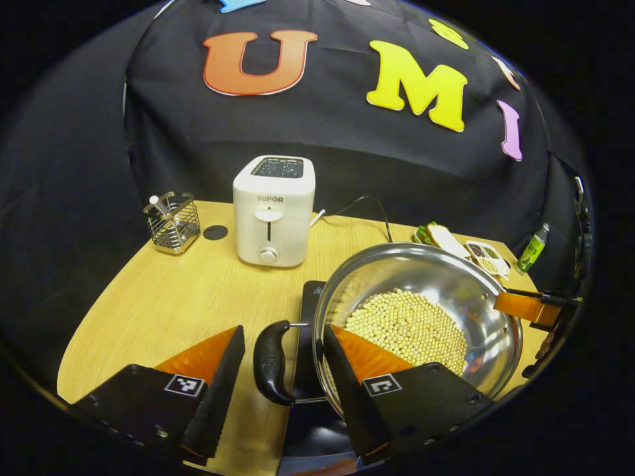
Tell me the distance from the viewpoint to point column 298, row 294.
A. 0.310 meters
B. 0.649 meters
A
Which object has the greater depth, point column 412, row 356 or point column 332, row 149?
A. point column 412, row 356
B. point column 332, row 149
B
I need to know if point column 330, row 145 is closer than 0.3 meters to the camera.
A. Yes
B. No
B
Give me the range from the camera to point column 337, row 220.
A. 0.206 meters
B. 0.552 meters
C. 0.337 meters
B
